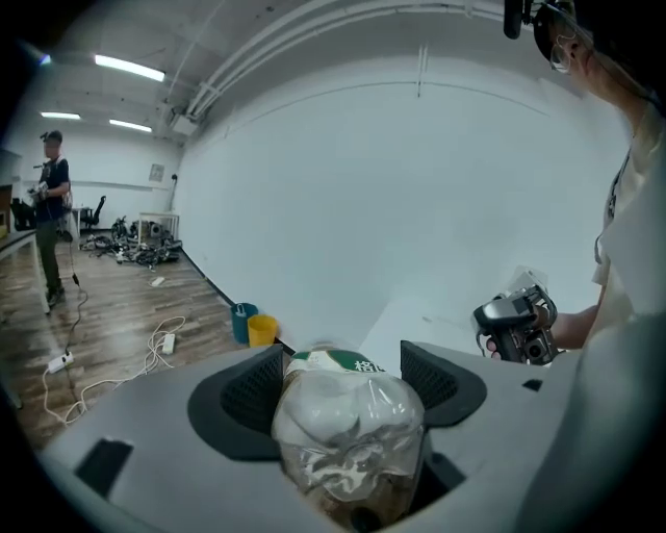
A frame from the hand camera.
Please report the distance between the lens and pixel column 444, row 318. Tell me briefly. Looks like 711 mm.
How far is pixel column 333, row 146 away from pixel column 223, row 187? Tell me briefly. Estimated: 1693 mm.
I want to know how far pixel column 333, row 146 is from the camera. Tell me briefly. Around 938 mm.
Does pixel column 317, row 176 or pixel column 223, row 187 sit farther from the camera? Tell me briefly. My answer is pixel column 223, row 187.
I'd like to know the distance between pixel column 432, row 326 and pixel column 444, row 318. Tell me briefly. Just about 163 mm.
